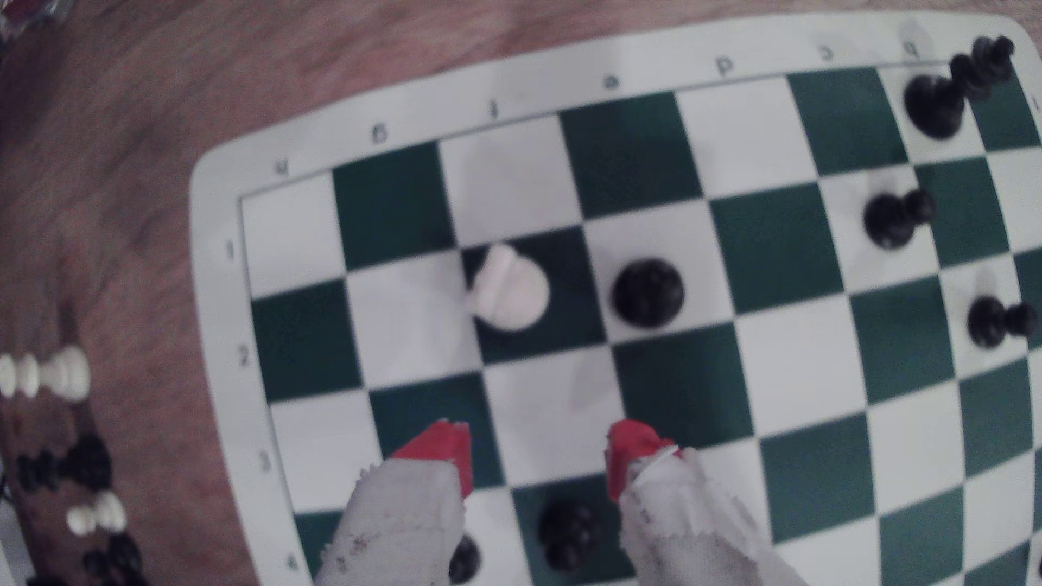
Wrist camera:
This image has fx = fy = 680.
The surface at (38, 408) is 0.0 centimeters above the work surface.
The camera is 19.3 centimeters above the work surface.
